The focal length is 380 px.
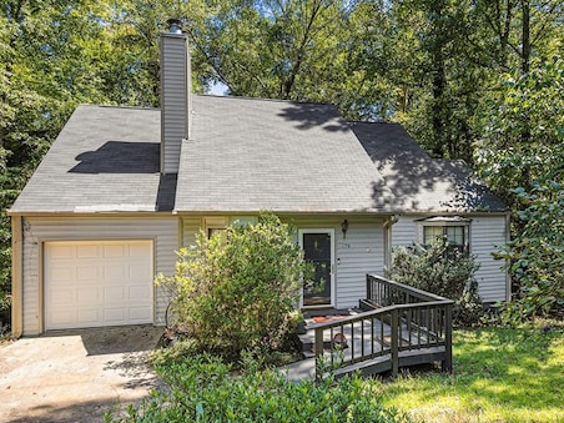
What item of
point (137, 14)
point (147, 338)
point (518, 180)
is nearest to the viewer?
point (147, 338)

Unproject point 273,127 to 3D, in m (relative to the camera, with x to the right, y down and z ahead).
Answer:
(-0.20, -2.48, 11.55)

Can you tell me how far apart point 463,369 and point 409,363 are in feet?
3.05

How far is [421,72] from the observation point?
15602 millimetres

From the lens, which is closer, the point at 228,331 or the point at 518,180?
the point at 228,331

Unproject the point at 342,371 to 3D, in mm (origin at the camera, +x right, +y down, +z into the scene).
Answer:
(872, 2274, 5332)

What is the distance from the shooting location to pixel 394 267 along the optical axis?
8.56m

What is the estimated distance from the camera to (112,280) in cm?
915

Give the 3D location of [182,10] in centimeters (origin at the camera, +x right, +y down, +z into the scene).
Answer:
(-429, -882, 1749)

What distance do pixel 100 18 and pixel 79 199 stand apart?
9.90 m

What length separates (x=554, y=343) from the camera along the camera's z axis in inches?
277

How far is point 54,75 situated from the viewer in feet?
43.5

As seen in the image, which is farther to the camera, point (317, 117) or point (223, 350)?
point (317, 117)

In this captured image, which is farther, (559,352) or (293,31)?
(293,31)

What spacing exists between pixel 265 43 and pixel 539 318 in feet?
52.0

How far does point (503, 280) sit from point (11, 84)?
15012mm

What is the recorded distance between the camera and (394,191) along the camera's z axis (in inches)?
395

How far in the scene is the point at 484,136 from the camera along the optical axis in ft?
30.3

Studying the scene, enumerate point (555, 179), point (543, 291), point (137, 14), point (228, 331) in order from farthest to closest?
point (137, 14), point (228, 331), point (555, 179), point (543, 291)

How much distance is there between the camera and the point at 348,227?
30.2 ft

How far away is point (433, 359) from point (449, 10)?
12763 mm

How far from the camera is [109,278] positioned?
9.13m

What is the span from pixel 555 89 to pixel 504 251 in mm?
4034
